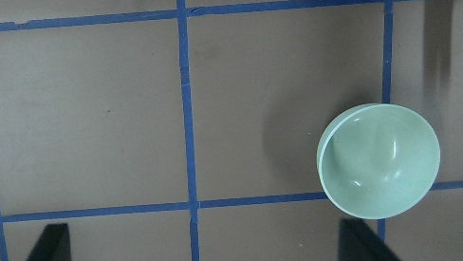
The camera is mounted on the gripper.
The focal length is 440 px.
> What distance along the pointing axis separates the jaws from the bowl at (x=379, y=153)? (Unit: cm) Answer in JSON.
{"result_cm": 36.7}
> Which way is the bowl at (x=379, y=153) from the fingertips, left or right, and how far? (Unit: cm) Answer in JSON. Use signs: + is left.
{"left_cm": -24.1}
